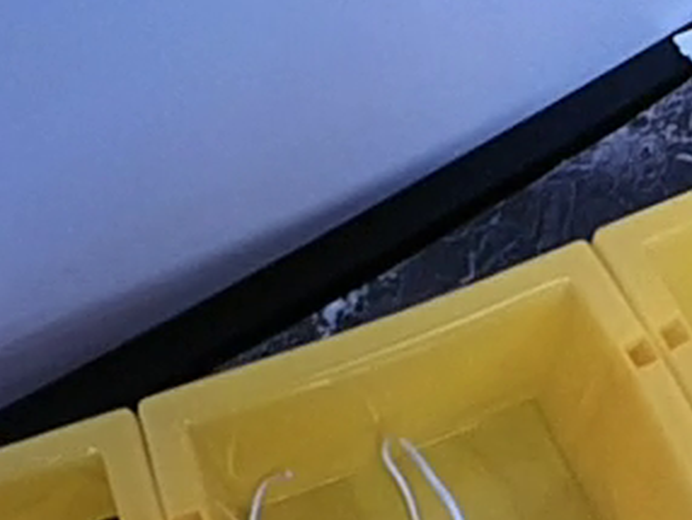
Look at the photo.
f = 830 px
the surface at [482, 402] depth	0.246 m
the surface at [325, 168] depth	0.301 m
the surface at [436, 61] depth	0.292 m
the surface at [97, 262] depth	0.269 m
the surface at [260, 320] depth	0.310 m
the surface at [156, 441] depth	0.186 m
